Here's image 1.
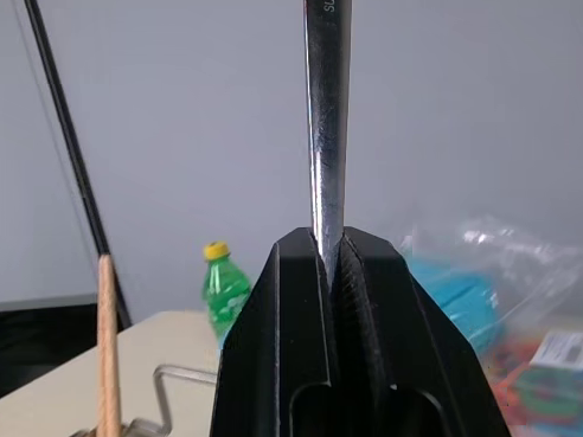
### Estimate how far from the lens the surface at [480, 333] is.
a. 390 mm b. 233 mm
a

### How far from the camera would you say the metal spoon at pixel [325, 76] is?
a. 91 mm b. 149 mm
a

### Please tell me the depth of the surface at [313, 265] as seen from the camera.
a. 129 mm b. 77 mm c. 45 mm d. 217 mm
b

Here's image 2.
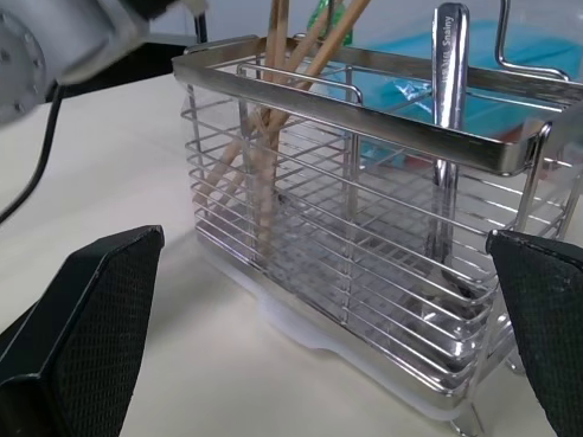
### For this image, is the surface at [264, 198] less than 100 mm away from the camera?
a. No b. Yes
a

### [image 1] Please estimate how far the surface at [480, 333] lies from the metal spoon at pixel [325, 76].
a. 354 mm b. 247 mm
a

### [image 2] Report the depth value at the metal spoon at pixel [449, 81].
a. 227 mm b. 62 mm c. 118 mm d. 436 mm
a

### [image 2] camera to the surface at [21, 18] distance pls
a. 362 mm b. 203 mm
b

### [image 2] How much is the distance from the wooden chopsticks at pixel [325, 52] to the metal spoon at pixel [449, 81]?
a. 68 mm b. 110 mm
a

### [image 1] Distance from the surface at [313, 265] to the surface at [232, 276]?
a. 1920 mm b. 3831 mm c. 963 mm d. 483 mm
d

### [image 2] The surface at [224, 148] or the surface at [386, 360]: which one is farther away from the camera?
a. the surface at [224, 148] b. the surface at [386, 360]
a

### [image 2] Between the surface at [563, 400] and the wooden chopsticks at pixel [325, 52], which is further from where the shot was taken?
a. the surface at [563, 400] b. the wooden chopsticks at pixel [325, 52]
b

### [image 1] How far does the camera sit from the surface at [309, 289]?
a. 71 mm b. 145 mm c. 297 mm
a

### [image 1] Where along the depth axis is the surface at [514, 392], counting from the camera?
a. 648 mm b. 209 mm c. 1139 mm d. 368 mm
d

